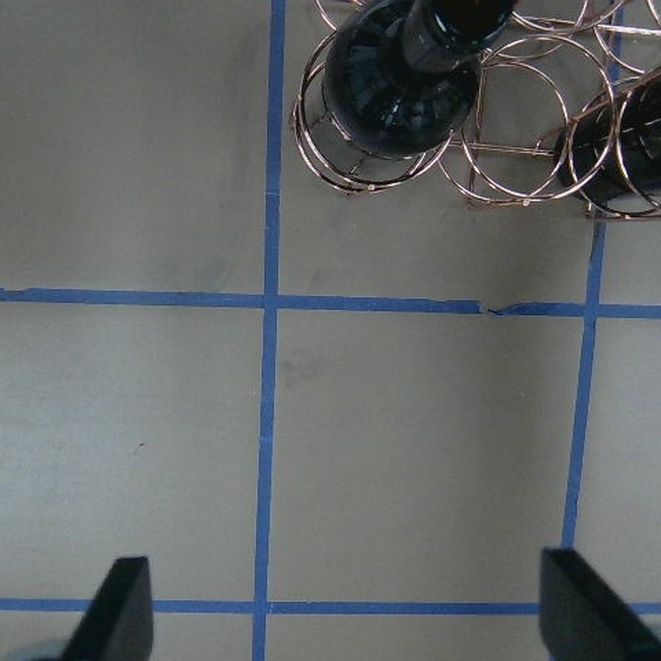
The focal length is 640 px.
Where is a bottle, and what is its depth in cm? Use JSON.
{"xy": [402, 69], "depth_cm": 25.9}
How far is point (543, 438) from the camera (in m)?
0.487
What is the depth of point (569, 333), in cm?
47.6
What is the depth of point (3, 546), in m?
0.483
